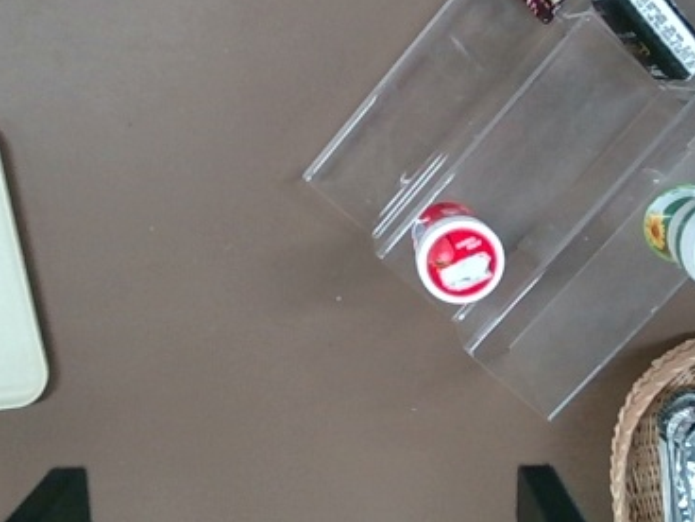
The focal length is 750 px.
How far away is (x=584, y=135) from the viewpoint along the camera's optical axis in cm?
60.4

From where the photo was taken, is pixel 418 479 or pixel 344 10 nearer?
pixel 344 10

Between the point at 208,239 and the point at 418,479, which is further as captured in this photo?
the point at 418,479

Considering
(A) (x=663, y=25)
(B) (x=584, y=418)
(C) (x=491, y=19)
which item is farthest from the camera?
(B) (x=584, y=418)

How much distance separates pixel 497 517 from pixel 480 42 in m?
0.419

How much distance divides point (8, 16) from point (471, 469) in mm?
545

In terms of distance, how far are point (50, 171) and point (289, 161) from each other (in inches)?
7.88

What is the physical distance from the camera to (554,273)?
0.630 metres

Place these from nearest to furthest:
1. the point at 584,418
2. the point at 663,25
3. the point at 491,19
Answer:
the point at 663,25 → the point at 491,19 → the point at 584,418

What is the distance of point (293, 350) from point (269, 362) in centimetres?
2.4

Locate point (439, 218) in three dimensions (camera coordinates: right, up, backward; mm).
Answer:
(54, 25, -439)

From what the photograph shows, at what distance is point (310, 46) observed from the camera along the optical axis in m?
0.591

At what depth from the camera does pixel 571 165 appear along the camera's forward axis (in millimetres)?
612

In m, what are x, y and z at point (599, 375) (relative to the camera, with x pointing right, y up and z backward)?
(0.220, -0.099, -0.659)

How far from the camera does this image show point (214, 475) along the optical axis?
68.6cm

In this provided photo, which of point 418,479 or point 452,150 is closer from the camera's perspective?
point 452,150

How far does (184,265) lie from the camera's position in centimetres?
64.0

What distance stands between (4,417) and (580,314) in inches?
20.07

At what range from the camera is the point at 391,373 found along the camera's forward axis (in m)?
0.657

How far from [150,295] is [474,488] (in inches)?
13.16

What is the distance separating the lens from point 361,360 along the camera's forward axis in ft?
2.147

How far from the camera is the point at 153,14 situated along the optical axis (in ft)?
1.927

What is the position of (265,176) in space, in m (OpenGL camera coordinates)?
(-0.068, 0.070, -0.619)
